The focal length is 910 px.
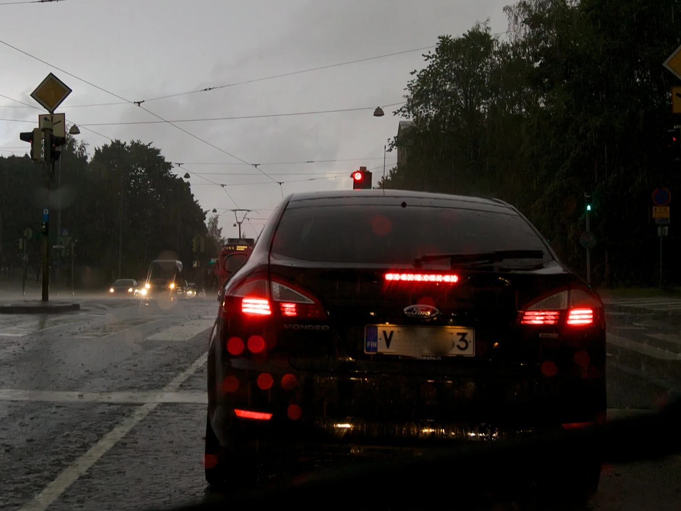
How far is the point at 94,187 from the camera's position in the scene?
244 feet

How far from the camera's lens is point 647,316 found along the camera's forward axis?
19423 millimetres

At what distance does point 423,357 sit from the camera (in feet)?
12.4

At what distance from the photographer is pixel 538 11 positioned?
1833 inches

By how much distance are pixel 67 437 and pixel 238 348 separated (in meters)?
2.20

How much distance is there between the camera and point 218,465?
14.1 feet

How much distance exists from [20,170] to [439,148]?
4103cm

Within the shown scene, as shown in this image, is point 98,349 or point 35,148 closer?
point 98,349

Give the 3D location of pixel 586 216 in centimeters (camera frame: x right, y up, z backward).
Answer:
(851, 134, -3234)

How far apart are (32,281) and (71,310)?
59543 millimetres

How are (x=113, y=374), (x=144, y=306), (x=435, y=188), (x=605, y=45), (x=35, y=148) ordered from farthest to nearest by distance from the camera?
(x=435, y=188) > (x=605, y=45) > (x=144, y=306) > (x=35, y=148) > (x=113, y=374)

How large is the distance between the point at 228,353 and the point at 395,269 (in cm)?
81

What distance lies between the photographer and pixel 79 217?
239 feet

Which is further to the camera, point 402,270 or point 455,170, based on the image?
point 455,170

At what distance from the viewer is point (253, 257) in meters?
4.47

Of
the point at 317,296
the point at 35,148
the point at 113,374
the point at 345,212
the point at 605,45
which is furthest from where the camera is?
the point at 605,45

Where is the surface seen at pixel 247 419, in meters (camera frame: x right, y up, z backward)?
(-0.39, -0.69, -3.80)

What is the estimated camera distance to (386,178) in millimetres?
74585

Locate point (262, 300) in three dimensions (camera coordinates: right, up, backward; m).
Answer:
(-0.34, -0.20, -3.93)

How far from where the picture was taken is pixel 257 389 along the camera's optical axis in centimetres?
381

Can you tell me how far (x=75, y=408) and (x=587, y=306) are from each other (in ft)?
13.4

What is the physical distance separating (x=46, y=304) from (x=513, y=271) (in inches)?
723

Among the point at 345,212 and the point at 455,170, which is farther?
the point at 455,170
